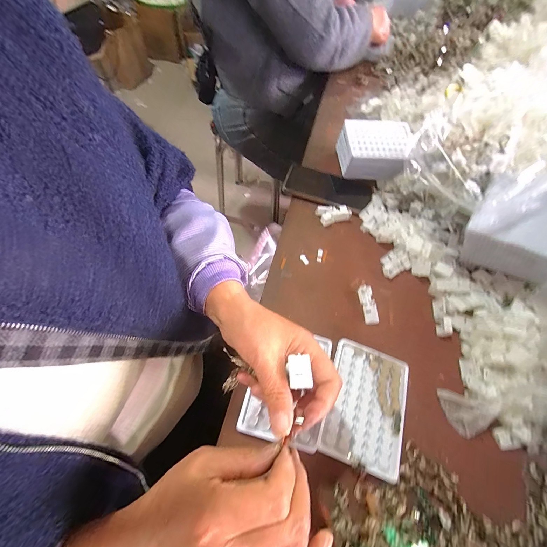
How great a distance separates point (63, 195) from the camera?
17.9 centimetres

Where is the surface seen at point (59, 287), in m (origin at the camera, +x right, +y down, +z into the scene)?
(-0.155, 0.010, 0.183)

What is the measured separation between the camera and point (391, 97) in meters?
0.66

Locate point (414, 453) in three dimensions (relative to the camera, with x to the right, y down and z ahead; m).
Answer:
(0.165, 0.210, 0.295)

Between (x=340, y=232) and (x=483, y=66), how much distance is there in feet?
2.33

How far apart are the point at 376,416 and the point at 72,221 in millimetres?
365

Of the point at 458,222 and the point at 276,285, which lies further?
the point at 458,222

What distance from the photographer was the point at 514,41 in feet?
2.21

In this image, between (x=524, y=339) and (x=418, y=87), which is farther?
(x=418, y=87)

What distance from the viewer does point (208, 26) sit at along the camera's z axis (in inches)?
27.02

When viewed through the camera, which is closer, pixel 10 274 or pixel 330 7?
pixel 10 274

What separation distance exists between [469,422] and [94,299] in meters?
0.43

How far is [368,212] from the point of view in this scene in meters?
0.46

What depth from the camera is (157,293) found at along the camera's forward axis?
0.24m

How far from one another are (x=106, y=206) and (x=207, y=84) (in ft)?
2.81

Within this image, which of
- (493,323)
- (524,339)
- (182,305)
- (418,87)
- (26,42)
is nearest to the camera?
(26,42)

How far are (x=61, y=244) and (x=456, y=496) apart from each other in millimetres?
452

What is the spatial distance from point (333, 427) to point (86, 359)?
10.42 inches

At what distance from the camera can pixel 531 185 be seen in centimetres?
34.1

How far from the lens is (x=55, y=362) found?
0.20 meters

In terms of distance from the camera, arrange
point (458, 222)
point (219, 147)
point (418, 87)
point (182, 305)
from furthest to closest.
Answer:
point (219, 147) → point (418, 87) → point (458, 222) → point (182, 305)

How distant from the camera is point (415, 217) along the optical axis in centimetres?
44.8

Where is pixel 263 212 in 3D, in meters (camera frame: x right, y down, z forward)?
(-0.057, -0.346, 1.435)
